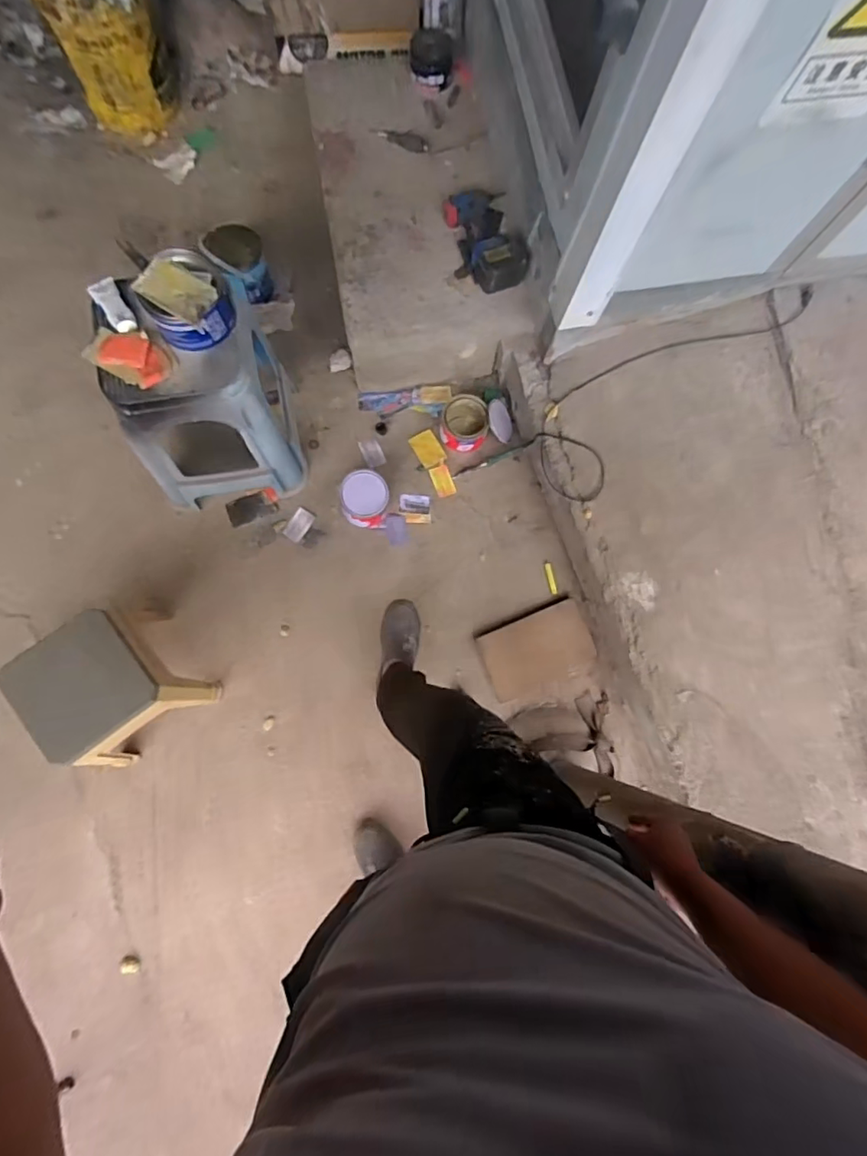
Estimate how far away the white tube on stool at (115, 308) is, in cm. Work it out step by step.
Edges: (98, 281), (127, 332)
Actual size across the line of sight ≈ 11.5 cm
Apparent size = √((127 − 98)² + (332 − 281)²) = 59 px
Focal length ≈ 560 px
Distance from the camera = focal length × actual size ÷ apparent size = 560 × 11.5 ÷ 59 = 109.2 cm
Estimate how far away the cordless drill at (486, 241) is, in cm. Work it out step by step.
Edges: (486, 190), (486, 294)
Actual size across the line of sight ≈ 26.2 cm
Apparent size = 294 − 190 = 104 px
Distance from the camera = focal length × actual size ÷ apparent size = 560 × 26.2 ÷ 104 = 141.1 cm
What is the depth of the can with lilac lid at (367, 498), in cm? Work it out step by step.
Edges: (364, 468), (364, 528)
Actual size across the line of sight ≈ 16.1 cm
Apparent size = 528 − 468 = 60 px
Distance from the camera = focal length × actual size ÷ apparent size = 560 × 16.1 ÷ 60 = 150.3 cm
